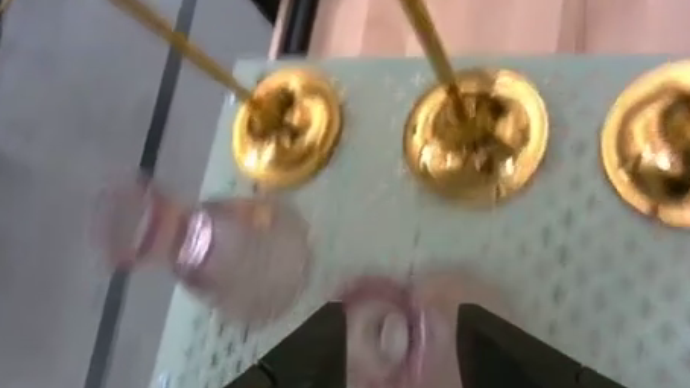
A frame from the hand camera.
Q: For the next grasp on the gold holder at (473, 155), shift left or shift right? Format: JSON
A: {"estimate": "right"}
